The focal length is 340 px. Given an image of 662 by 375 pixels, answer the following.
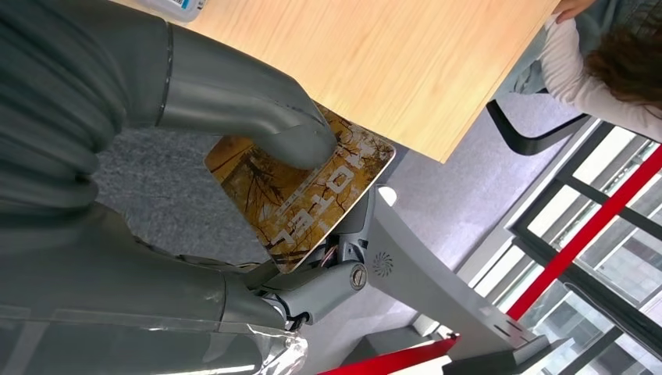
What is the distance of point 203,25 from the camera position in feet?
0.960

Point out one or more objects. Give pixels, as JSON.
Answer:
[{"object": "room key", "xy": [300, 187]}]
